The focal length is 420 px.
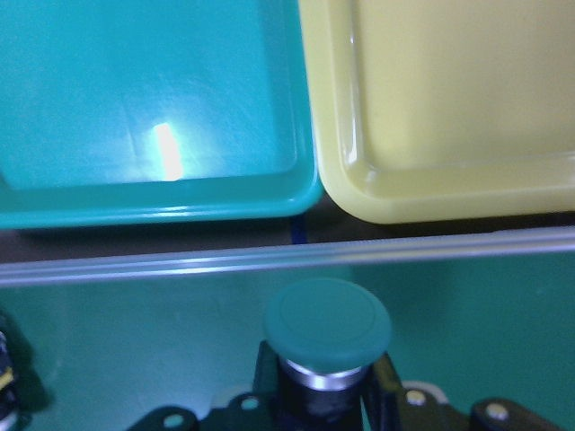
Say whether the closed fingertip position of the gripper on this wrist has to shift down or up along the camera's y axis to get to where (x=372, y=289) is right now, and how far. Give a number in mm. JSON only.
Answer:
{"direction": "up", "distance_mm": 23}

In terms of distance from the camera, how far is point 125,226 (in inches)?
11.28

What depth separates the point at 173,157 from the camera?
0.264m

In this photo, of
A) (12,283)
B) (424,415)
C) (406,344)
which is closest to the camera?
(424,415)

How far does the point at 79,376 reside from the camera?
23.7 cm

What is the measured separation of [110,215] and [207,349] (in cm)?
10.4

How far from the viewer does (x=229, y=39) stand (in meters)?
0.237

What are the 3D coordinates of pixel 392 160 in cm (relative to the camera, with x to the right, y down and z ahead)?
(6.0, -3.2, 24.4)

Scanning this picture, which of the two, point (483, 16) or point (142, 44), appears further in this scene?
point (142, 44)

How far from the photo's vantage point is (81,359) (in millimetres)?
235

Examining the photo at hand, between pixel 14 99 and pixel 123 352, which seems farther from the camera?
pixel 14 99

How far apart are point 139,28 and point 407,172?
17.7 cm

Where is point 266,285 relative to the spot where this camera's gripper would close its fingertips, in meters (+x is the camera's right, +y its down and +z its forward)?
(-0.023, -0.024, 0.045)

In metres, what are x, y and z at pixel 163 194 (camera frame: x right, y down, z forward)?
(-0.078, -0.013, 0.261)

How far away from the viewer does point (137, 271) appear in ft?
0.710

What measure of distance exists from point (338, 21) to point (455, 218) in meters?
0.118

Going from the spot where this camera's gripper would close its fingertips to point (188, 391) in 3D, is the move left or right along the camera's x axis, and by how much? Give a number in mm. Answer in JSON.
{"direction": "left", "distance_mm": 68}

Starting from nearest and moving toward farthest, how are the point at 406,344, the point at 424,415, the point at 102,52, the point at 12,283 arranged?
the point at 424,415 → the point at 406,344 → the point at 12,283 → the point at 102,52

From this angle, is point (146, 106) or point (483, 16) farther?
point (146, 106)

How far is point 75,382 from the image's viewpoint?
9.38 inches

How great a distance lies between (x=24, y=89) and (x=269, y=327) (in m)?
0.244

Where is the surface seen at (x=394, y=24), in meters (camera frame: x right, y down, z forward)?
(0.056, -0.101, 0.221)

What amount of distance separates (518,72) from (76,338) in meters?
0.280

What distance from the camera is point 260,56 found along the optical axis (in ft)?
0.779

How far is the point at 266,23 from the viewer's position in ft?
0.759

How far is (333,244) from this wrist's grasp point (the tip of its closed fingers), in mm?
70
